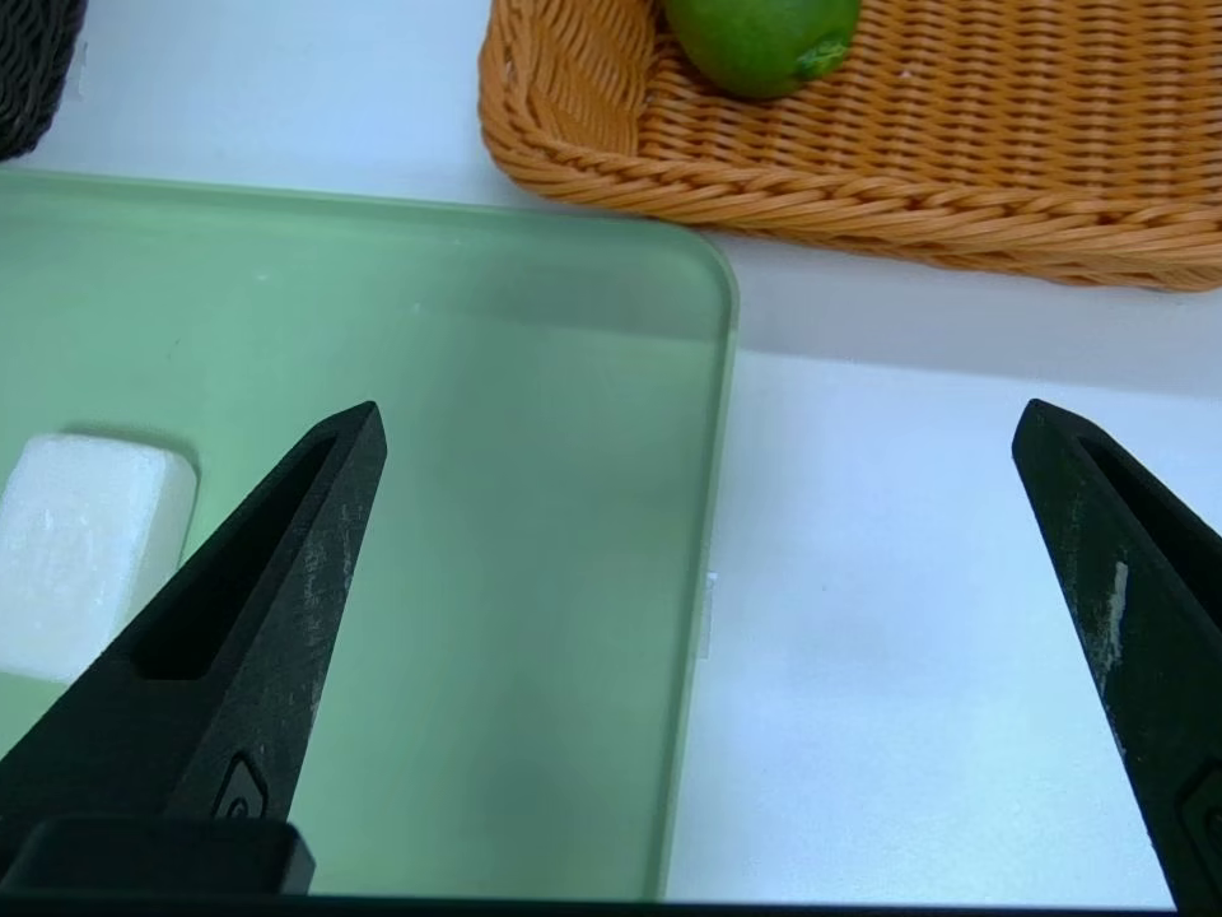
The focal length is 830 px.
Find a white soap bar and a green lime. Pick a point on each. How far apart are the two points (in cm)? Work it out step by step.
White soap bar: pixel (79, 555), depth ≈ 28.8 cm
Green lime: pixel (760, 40), depth ≈ 28.3 cm
Offset in the image plane ≈ 29.7 cm
Depth offset = 28.8 - 28.3 = 0.5 cm
Straight-line distance = √(offset in the image plane² + depth offset²) = √(29.7² + 0.5²) = 29.7 cm
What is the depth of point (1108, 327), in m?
0.301
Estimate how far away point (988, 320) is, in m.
0.306
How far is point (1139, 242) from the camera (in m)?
0.220
